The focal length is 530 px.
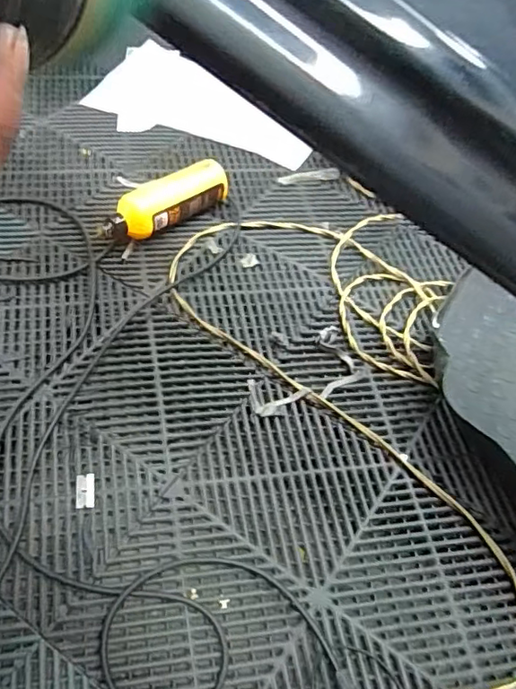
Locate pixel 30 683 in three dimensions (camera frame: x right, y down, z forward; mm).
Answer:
(-207, 310, 432)

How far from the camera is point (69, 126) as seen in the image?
3.039 feet

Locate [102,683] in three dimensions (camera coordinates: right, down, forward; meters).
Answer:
(-0.143, 0.313, 0.442)

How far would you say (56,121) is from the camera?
93.0 centimetres

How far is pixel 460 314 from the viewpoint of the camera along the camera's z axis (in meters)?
0.770

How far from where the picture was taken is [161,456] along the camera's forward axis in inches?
23.38

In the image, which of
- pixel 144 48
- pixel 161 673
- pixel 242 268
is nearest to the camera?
pixel 161 673

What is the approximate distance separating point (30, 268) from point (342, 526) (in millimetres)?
530

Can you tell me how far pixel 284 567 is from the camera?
21.26 inches

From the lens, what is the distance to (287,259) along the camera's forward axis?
81.5 centimetres

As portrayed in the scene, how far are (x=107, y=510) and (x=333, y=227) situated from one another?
55.0 cm

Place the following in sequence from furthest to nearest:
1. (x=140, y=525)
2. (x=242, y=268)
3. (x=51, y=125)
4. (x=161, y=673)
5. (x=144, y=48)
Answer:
(x=144, y=48) → (x=51, y=125) → (x=242, y=268) → (x=140, y=525) → (x=161, y=673)

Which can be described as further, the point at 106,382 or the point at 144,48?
the point at 144,48

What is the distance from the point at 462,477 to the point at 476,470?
0.070 ft

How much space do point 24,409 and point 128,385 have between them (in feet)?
0.414

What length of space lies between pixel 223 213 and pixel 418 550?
0.568m

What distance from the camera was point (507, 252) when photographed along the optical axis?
201 millimetres

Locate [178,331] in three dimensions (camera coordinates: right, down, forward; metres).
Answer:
(-0.107, -0.013, 0.703)

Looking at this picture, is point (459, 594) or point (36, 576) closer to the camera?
point (36, 576)

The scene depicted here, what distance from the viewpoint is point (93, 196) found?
2.728 ft

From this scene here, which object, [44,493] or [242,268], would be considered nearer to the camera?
[44,493]

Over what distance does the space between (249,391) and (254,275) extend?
7.71 inches

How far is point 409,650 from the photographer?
0.505 metres
